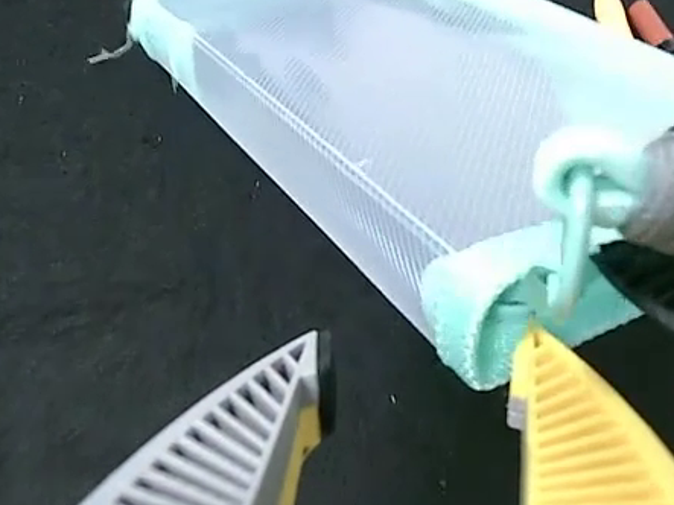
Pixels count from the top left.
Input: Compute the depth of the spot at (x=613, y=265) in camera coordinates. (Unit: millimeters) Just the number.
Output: 110
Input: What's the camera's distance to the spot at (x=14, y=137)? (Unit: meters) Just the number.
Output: 0.263
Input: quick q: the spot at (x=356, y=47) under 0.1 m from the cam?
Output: No
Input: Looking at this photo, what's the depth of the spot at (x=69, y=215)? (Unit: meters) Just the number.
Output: 0.245
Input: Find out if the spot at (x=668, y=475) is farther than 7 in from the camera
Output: No
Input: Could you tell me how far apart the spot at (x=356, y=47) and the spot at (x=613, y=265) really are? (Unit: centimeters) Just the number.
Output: 19.2
